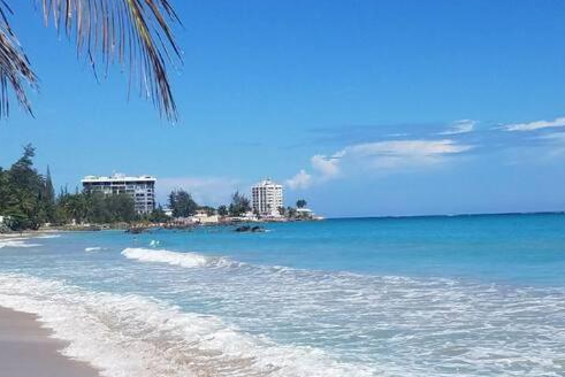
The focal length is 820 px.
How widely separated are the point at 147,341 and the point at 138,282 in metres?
11.7

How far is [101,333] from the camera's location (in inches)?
479

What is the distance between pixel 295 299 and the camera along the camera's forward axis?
17068 mm

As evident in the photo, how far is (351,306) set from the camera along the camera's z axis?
1526 centimetres

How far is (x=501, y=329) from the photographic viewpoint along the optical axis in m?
11.5

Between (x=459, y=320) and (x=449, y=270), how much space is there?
1332 cm

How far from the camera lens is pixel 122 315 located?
14.4 metres

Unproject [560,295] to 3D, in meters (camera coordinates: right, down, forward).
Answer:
(5.68, 2.20, 16.49)

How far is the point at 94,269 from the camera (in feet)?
98.6

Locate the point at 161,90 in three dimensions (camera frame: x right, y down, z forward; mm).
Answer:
(-453, -367, 3150)

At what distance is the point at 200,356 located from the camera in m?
9.87

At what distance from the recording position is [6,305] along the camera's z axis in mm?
16791

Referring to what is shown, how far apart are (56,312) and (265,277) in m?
9.91

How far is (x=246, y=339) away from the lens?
10849 millimetres

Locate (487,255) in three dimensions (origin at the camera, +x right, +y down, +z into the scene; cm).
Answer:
(864, 285, 3430)

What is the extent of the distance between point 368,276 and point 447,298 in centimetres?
758
